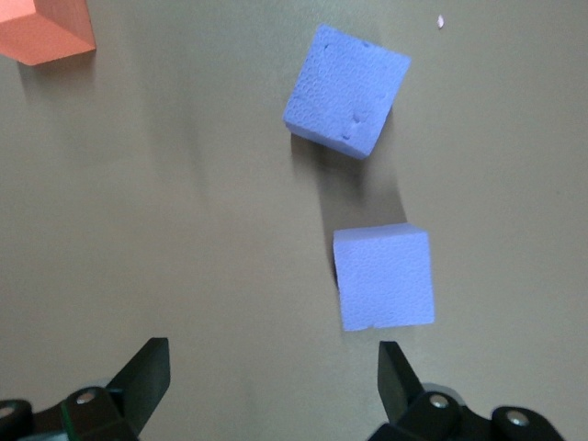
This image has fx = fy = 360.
Prompt: In standard image coordinates, is the x value of the red block at (41, 31) less than half the image width?
Response: yes

Prompt: Looking at a see-through print of this image from the printed side, is the outer blue block at (382, 262) to the right or left of the red block at (41, 31)?
Response: right

Prompt: Sweeping a ruler's edge bottom-to-top across the picture, which object does it meet first, the red block at (41, 31) or the outer blue block at (382, 262)?
Response: the outer blue block

